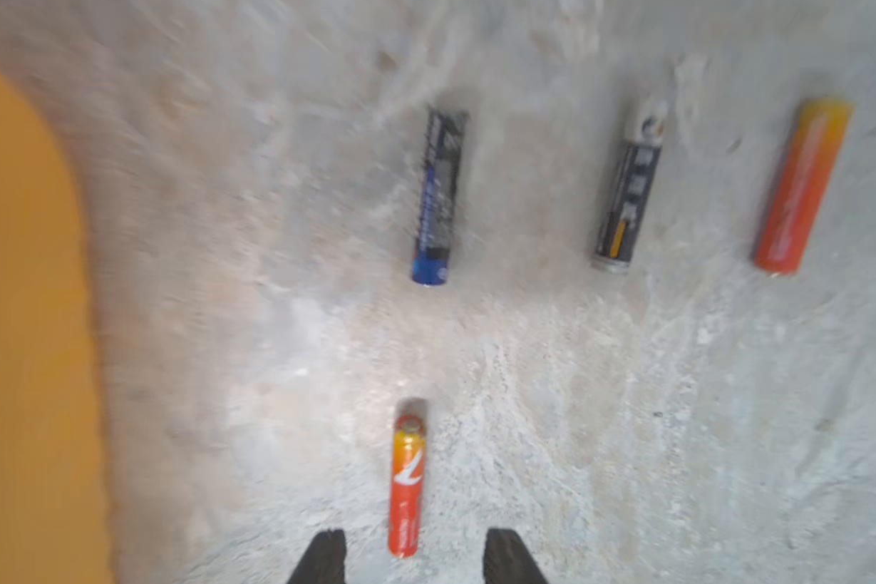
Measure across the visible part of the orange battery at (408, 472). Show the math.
Physical span ≈ 4.7 cm
Endpoints: (404, 558), (412, 405)
Apparent span = sqrt((412 - 404)^2 + (558 - 405)^2) = 153 px
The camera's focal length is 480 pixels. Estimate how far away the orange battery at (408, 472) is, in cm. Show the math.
Distance from the camera = focal length * physical span / apparent span = 480 * 4.7 / 153 = 14.7 cm
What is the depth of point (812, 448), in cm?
16.3
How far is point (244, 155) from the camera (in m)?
0.131
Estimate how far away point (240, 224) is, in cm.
13.6
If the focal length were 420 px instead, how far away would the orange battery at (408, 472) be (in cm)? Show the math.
Distance from the camera = focal length * physical span / apparent span = 420 * 4.7 / 153 = 12.9 cm
